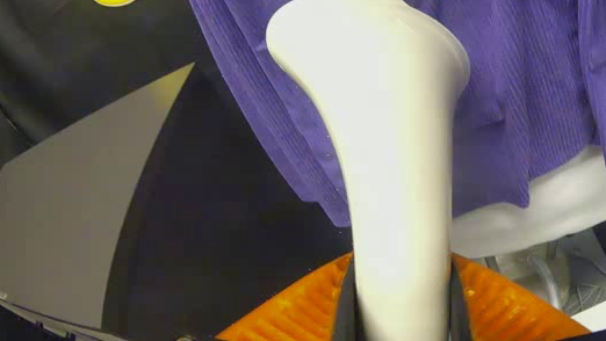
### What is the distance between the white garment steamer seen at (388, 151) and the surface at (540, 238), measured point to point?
29 cm

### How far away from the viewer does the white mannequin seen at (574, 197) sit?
27 cm

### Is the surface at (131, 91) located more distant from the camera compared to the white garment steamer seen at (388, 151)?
Yes

